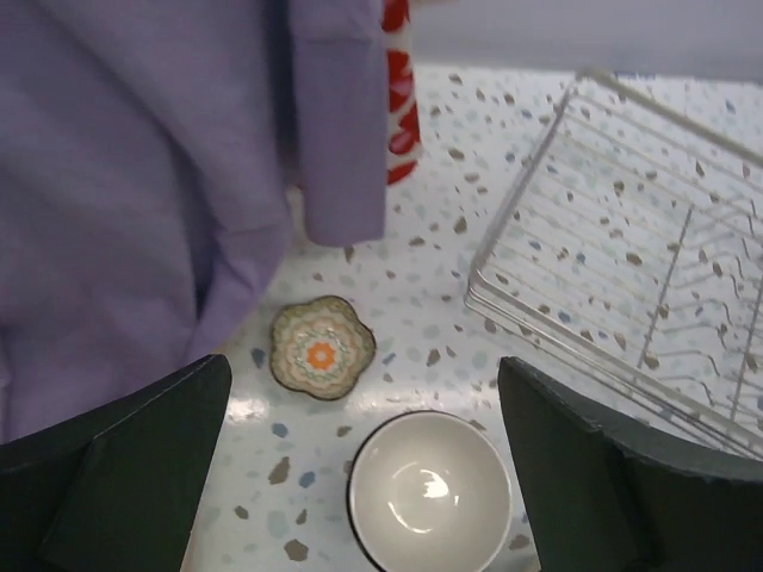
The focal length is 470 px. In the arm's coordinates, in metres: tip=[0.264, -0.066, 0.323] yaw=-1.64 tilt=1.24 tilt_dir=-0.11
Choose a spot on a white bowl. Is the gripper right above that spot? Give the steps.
White bowl: pixel (430, 485)
Going straight down, the gripper lands at: (336, 445)
Error right in the image ≈ 0.078 m
Error up in the image ≈ -0.035 m
Image right, in the arm's axes = (cos(yaw), sin(yaw)) = (cos(-1.64), sin(-1.64)) = (-0.069, -0.998)
Image up, in the arm's axes = (-sin(yaw), cos(yaw)) = (0.998, -0.069)
Move = error right × image right + error up × image up = 0.078 × (-0.069, -0.998) + (-0.035) × (0.998, -0.069) = (-0.040, -0.075) m
Goal = tip + move = (0.264, -0.066) + (-0.040, -0.075) = (0.224, -0.141) m
Distance to move = √((-0.040)² + (-0.075)²) = 0.085 m
Lined up (within 0.02 m)? 0.085 ≥ 0.02, so no
